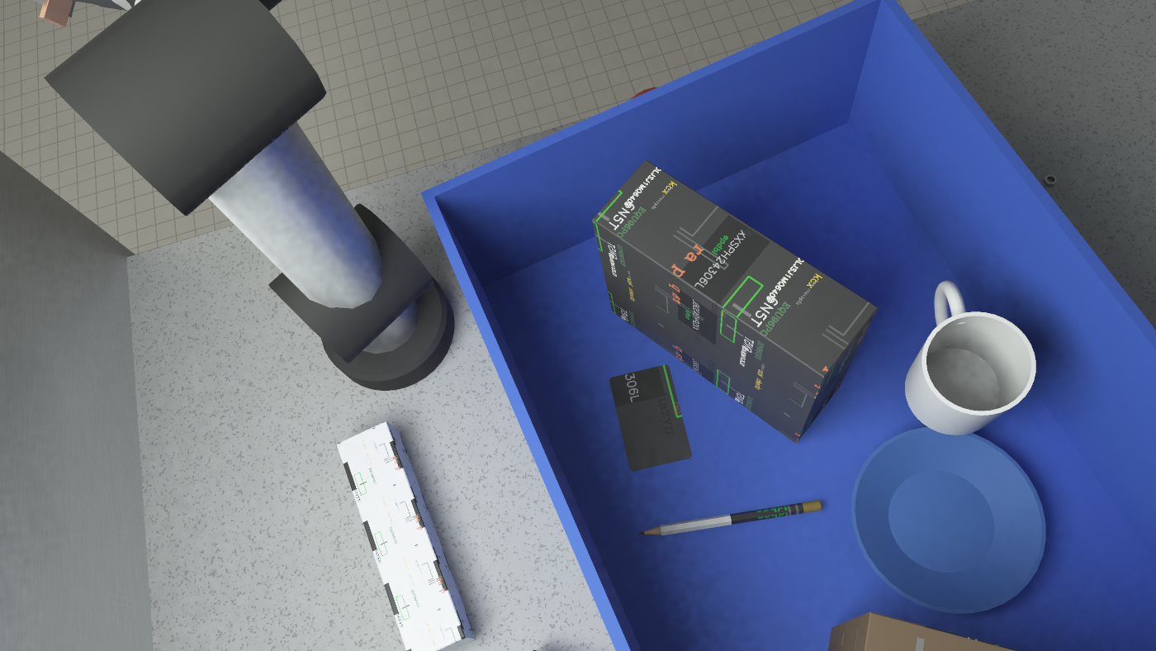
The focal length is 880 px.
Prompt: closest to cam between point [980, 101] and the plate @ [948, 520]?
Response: The plate @ [948, 520].

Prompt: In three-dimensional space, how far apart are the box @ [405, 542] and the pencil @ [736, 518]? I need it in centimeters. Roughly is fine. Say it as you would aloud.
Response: Twenty-seven centimetres.

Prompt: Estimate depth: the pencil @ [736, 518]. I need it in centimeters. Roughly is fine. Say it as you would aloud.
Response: Seventy-one centimetres.

